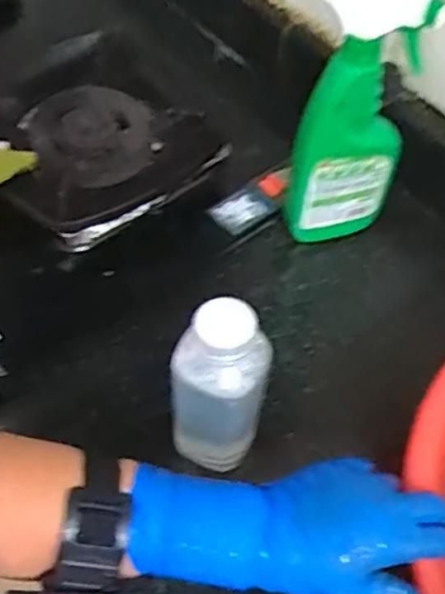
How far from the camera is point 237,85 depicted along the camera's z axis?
851 millimetres

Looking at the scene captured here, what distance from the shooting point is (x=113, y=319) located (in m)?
0.639

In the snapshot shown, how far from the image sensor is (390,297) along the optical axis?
0.664 metres

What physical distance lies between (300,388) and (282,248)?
0.524 feet

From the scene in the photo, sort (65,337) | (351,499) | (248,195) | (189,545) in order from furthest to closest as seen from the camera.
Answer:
1. (248,195)
2. (65,337)
3. (351,499)
4. (189,545)

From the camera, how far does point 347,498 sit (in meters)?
0.381

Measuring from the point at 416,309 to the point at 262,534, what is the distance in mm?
355

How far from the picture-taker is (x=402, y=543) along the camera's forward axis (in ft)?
1.207

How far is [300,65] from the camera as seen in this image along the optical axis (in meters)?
0.809

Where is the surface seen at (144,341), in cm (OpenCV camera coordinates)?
(-7.4, 4.3, 62.0)

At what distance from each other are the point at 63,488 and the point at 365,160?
1.380 ft

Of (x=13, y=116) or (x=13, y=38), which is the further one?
(x=13, y=38)

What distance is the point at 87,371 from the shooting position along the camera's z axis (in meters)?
0.601

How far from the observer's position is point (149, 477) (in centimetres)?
36.1

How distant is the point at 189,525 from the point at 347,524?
9.4 cm

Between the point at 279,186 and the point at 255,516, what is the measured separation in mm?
451

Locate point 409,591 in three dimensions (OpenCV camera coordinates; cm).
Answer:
(11.3, 17.7, 37.8)

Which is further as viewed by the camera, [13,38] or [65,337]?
[13,38]

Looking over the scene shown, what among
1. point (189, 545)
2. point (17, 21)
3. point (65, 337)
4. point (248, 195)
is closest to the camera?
point (189, 545)

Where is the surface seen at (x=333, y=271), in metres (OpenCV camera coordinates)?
(0.113, -0.024, 0.685)

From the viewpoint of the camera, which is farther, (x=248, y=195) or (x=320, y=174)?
(x=248, y=195)

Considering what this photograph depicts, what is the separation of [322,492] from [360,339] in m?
0.283

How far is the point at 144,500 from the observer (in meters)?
0.349
